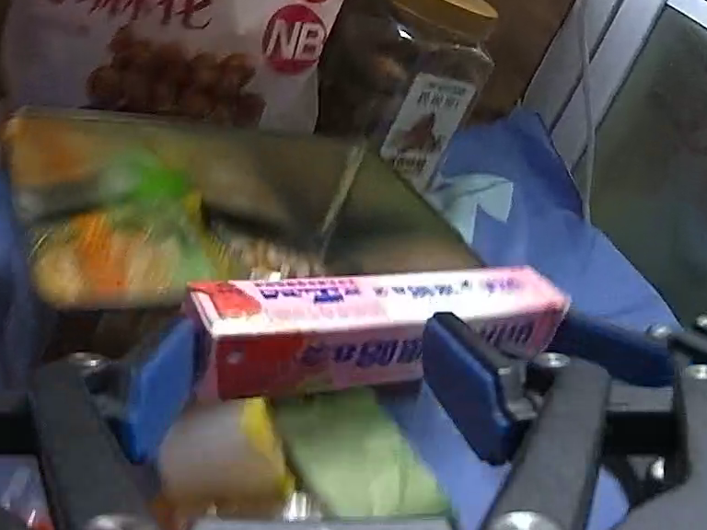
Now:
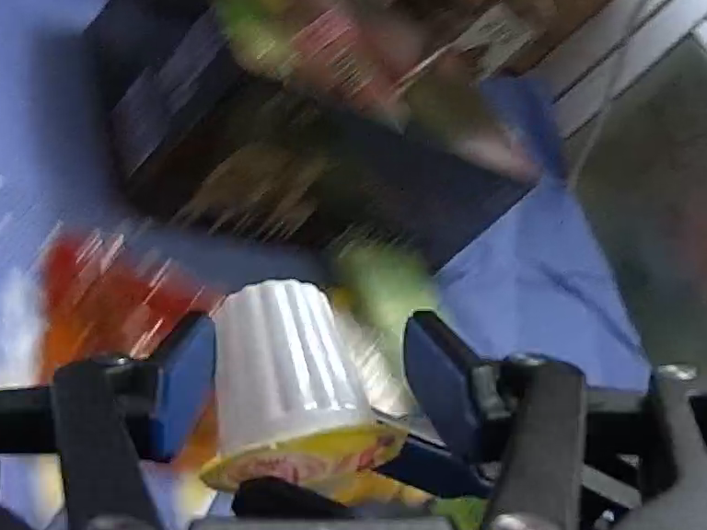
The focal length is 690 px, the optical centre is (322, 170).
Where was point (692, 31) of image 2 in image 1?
[667, 2]
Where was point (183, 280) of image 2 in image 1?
hidden
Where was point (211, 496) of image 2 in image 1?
out of view
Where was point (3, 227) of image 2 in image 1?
out of view
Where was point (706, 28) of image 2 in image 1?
out of view
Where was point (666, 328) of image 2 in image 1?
out of view
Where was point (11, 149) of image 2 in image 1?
out of view
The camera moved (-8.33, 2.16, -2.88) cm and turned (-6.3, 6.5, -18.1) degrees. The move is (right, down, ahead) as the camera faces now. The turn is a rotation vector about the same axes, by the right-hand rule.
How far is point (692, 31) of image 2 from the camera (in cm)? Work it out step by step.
In image 1: (667, 2)
Lens distortion: too large to triangulate
Depth: about 64.7 cm
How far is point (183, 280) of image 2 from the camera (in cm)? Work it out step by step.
In image 1: hidden, so can't triangulate
Depth: about 24.0 cm
